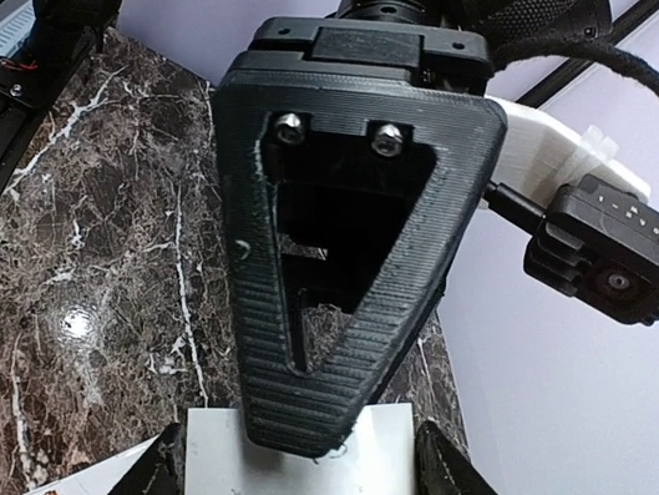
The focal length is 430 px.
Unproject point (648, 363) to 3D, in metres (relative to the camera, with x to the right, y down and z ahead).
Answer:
(0.470, 0.173, 0.495)

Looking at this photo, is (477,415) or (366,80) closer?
(366,80)

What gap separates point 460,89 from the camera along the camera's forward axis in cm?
10.0

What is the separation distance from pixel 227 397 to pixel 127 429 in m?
0.108

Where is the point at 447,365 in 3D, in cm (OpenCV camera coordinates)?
(20.8, 20.7, 71.2)

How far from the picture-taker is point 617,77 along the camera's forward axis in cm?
66.7

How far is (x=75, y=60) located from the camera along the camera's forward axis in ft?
1.455

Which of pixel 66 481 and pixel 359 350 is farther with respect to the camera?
pixel 66 481

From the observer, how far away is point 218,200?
519 mm

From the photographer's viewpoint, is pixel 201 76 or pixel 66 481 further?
pixel 201 76

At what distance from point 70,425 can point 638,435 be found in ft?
2.237

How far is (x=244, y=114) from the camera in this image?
88 millimetres

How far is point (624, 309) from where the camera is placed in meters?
0.122

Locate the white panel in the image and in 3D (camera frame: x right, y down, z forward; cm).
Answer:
[373, 476], at (1.1, 5.2, 8.7)

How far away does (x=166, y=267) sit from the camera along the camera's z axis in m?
0.409

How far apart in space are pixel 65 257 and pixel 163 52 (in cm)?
45.1

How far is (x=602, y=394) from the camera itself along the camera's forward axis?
0.531m

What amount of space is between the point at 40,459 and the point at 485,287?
28.72 inches
